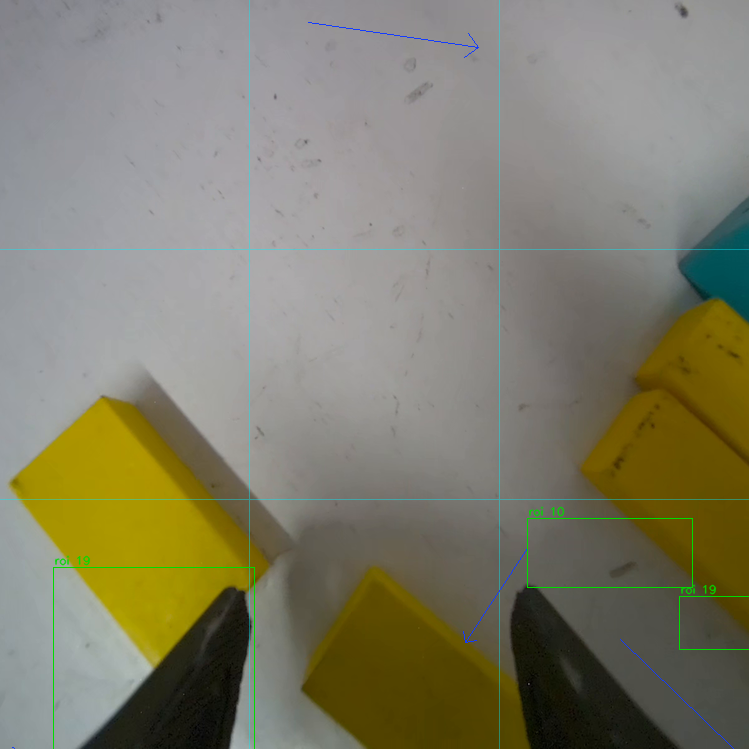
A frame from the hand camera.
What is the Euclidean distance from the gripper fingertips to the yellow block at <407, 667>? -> 2.0 cm
